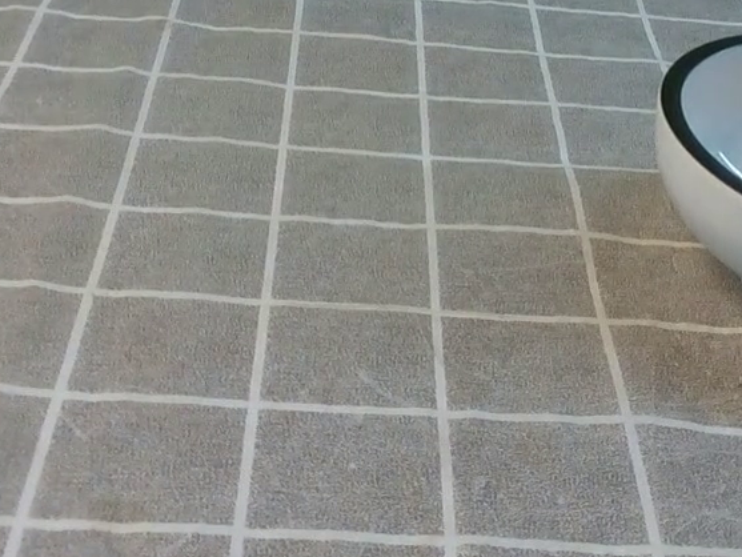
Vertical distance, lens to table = 22.8 centimetres.
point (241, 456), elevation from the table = 0.0 centimetres.
